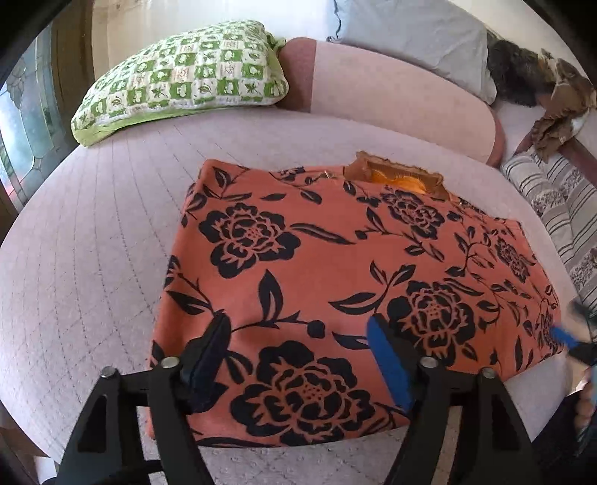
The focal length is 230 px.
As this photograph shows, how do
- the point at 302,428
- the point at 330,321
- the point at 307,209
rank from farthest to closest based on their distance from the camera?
the point at 307,209
the point at 330,321
the point at 302,428

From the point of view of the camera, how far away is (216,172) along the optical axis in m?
0.20

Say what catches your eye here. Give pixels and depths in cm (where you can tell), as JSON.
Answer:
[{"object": "striped cushion", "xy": [560, 209]}, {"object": "grey pillow", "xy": [418, 37]}, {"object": "pink bolster", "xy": [392, 101], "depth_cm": 44.5}, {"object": "pale quilted bed", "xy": [93, 261]}, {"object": "green checked pillow", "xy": [187, 78], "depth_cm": 29.1}]

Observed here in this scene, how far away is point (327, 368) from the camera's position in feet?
0.38

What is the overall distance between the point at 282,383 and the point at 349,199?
0.17 metres

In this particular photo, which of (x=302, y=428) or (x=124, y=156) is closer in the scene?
(x=302, y=428)

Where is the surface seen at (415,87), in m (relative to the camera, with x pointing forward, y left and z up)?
(0.411, -0.297, 0.436)

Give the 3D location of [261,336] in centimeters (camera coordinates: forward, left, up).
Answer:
(12.2, 2.1, -4.4)

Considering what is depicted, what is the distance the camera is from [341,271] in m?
0.15

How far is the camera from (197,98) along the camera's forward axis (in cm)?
32.6

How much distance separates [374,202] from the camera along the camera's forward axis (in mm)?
209

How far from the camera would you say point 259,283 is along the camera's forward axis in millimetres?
142

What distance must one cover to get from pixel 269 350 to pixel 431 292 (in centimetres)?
12.2

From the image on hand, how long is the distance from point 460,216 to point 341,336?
0.21 meters

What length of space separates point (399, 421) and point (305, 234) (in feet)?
0.47

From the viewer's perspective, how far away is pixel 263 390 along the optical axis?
104mm

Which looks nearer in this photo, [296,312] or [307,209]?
[296,312]

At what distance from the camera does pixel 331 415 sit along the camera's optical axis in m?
0.10
